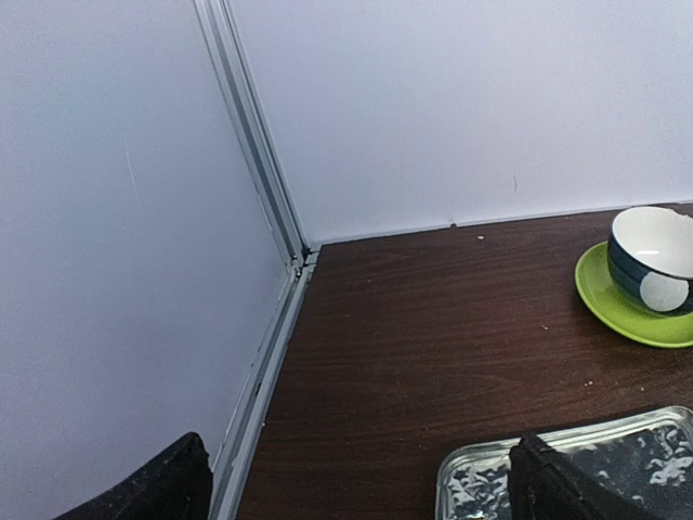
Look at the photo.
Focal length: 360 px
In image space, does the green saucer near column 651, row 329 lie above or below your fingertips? above
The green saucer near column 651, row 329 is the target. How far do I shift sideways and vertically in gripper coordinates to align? right by 24.4 centimetres, down by 5.4 centimetres
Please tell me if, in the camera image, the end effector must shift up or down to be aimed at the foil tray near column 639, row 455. down
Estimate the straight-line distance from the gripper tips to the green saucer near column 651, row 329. ~28.2 centimetres
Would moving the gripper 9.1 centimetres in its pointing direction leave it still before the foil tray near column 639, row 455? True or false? false
